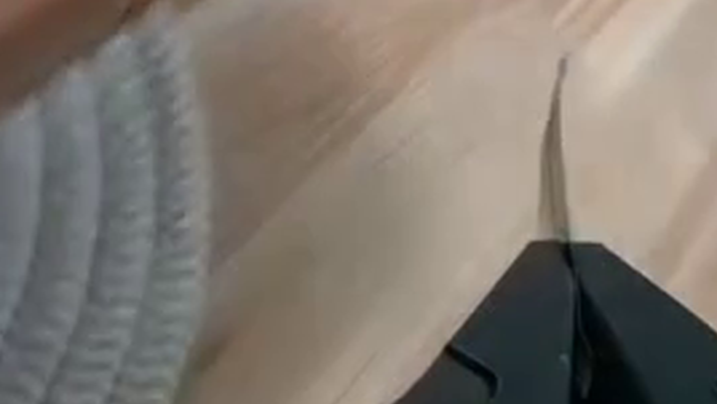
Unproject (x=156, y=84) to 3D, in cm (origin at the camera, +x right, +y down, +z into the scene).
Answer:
(-3.9, -2.3, 17.8)

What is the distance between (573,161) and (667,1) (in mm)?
70

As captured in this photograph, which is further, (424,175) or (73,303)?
(424,175)

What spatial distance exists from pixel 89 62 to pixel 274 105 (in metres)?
0.039

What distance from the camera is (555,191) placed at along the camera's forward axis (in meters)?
0.221

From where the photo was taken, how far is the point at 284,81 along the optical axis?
7.74 inches

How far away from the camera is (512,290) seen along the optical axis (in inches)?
3.54

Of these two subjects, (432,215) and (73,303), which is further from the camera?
(432,215)

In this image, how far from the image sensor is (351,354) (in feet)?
0.621

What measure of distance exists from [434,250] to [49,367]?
0.083m

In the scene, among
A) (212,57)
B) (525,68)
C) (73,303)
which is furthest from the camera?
(525,68)

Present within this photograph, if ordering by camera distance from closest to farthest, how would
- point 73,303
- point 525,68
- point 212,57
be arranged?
1. point 73,303
2. point 212,57
3. point 525,68

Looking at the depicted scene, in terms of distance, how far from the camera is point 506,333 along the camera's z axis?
0.079 m

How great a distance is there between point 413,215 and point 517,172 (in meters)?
0.033

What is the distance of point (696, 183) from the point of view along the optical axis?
0.242 meters

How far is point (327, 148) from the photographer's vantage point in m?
0.197

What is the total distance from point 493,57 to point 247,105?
0.222 feet

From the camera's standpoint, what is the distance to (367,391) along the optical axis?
0.619 ft

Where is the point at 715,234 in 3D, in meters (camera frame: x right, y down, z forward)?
(0.104, 0.010, 0.241)

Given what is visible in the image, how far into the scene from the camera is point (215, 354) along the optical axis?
17.8 centimetres

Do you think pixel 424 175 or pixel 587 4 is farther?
pixel 587 4

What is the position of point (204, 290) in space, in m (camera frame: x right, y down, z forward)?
(-0.028, 0.017, 0.174)

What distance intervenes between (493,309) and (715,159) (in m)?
0.189
